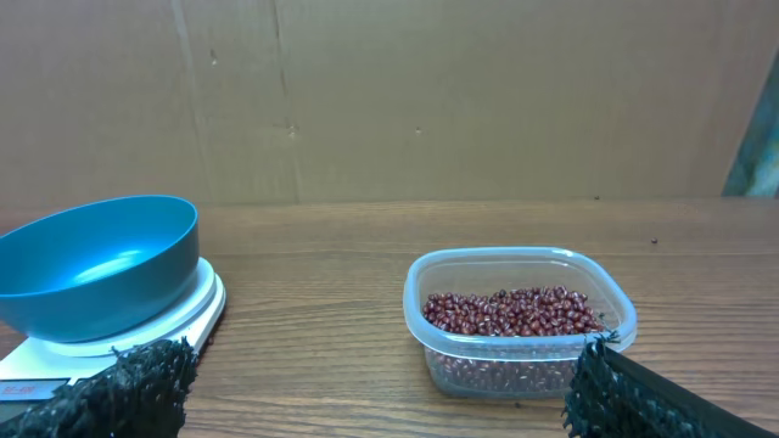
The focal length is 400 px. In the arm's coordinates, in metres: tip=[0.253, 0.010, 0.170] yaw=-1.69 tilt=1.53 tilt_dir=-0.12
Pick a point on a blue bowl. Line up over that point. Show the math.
Blue bowl: at (99, 263)
Going straight down, the gripper lands: below the image
Gap right in the image ≈ -0.299 m
Gap up in the image ≈ 0.262 m
Image right, in the arm's axes = (cos(yaw), sin(yaw)) = (cos(-1.69), sin(-1.69)) = (-0.119, -0.993)
Image up, in the arm's axes = (-sin(yaw), cos(yaw)) = (0.993, -0.119)
Move = gap right * image right + gap up * image up = -0.299 * (-0.119, -0.993) + 0.262 * (0.993, -0.119) = (0.296, 0.266) m
New position = tip + move = (0.253, 0.010) + (0.296, 0.266) = (0.549, 0.276) m
Distance to move = sqrt(0.296^2 + 0.266^2) = 0.398 m
Lined up before moving (within 0.02 m)? 0.398 >= 0.02, so no
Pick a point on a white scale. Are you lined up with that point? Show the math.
White scale: at (44, 365)
Going straight down, the gripper lands: below the image
Gap right in the image ≈ -0.279 m
Gap up in the image ≈ 0.154 m
Image right, in the arm's axes = (cos(yaw), sin(yaw)) = (cos(-1.69), sin(-1.69)) = (-0.119, -0.993)
Image up, in the arm's axes = (-sin(yaw), cos(yaw)) = (0.993, -0.119)
Move = gap right * image right + gap up * image up = -0.279 * (-0.119, -0.993) + 0.154 * (0.993, -0.119) = (0.186, 0.259) m
New position = tip + move = (0.253, 0.010) + (0.186, 0.259) = (0.439, 0.269) m
Distance to move = sqrt(0.186^2 + 0.259^2) = 0.319 m
Lined up (within 0.02 m)? 0.319 >= 0.02, so no
